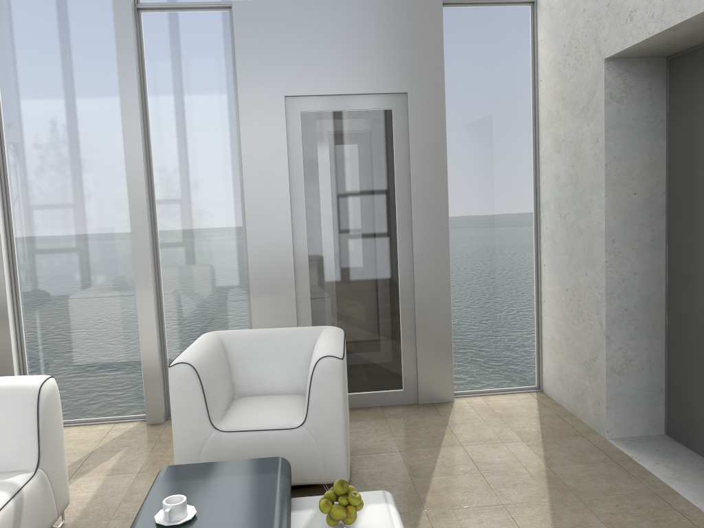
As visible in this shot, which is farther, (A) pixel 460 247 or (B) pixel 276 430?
(A) pixel 460 247

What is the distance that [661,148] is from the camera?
3.33m

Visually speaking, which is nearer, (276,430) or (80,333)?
(276,430)

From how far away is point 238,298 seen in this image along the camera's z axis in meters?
4.13

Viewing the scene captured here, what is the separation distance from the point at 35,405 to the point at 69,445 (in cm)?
136

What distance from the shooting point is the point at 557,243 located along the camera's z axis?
397 centimetres

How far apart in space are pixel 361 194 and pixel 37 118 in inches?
84.1

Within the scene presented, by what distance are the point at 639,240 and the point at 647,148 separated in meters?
0.50

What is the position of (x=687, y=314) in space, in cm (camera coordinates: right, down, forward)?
(178, 27, 322)

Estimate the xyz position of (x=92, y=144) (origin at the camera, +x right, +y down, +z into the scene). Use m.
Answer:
(-1.68, -0.78, 3.95)

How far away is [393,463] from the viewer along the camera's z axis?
10.7 ft

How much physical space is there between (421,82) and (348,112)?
0.52m

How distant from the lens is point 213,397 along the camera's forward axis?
2.92 m

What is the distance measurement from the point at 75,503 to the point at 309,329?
4.71 feet

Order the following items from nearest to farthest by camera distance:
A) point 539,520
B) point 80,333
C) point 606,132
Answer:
1. point 539,520
2. point 606,132
3. point 80,333

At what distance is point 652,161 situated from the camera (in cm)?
334

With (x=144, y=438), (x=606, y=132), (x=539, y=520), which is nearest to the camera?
(x=539, y=520)

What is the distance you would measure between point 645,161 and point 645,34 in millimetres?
729

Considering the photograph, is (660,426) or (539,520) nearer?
(539,520)

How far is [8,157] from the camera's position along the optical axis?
3.91 m

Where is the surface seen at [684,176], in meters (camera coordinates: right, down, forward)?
(1.74, -0.46, 3.19)

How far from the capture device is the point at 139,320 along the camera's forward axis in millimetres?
3965

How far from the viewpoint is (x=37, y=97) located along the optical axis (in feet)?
12.8
